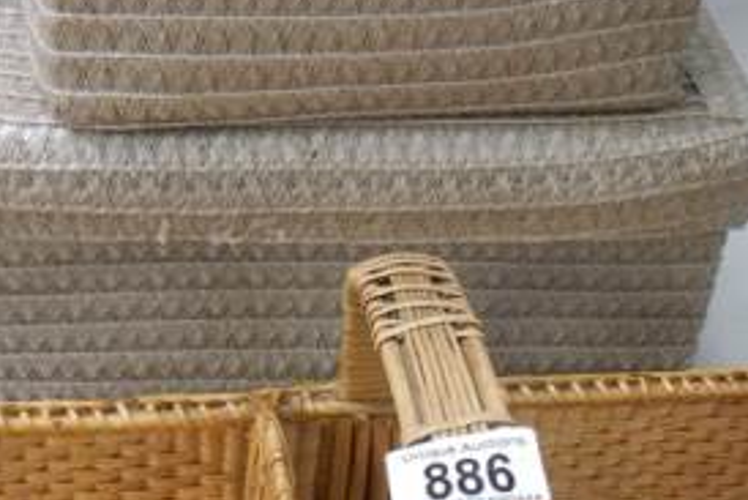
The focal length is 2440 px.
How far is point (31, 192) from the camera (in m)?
0.97
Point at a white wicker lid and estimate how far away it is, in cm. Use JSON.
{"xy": [296, 159], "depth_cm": 98.1}
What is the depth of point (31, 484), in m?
1.04
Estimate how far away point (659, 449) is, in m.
1.09
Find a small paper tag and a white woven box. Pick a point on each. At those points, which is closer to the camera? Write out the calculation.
Small paper tag: pixel (465, 474), depth: about 81.2 cm
White woven box: pixel (296, 209), depth: about 99.2 cm
Compare the depths: 81.2 < 99.2
Answer: small paper tag
